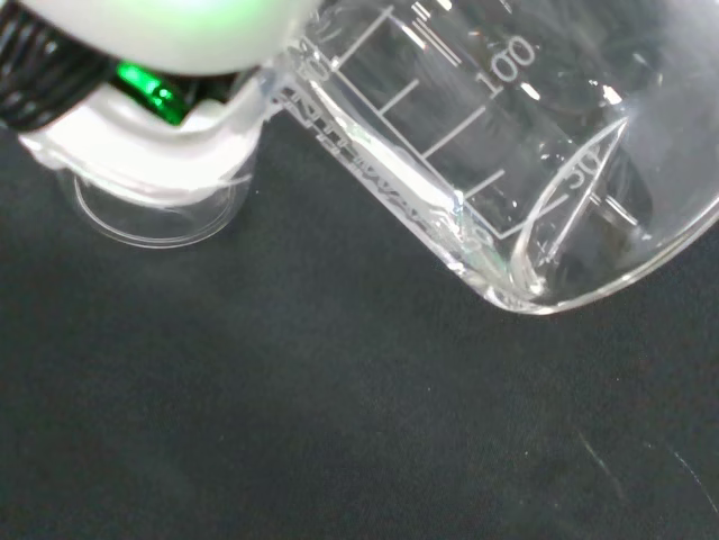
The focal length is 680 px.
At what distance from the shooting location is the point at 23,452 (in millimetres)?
195

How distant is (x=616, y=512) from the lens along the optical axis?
236 mm

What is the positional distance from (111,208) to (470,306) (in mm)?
131

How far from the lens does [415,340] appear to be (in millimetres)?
243

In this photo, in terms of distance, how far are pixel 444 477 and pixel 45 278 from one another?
14.2cm

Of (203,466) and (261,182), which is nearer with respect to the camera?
(203,466)

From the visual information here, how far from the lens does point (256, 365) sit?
224 mm

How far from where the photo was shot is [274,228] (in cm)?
24.7

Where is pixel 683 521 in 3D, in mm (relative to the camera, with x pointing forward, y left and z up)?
(242, -112, -87)

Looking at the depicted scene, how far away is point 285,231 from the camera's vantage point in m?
0.248

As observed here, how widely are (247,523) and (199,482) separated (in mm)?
19

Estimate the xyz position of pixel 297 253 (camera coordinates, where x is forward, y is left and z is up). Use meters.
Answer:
(0.245, 0.023, 0.006)

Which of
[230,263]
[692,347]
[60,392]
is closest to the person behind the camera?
[60,392]

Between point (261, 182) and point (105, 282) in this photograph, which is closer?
point (105, 282)

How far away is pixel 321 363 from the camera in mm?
230

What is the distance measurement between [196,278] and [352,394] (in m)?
0.065

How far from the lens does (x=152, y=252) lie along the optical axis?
23.0 cm

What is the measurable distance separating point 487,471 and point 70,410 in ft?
0.434

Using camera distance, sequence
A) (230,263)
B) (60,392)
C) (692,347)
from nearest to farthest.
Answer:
1. (60,392)
2. (230,263)
3. (692,347)

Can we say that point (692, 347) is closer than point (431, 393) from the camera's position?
No

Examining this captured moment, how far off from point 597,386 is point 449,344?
5.8 centimetres

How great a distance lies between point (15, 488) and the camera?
191 mm

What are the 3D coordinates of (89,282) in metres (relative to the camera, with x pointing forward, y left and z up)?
(0.220, 0.087, -0.004)
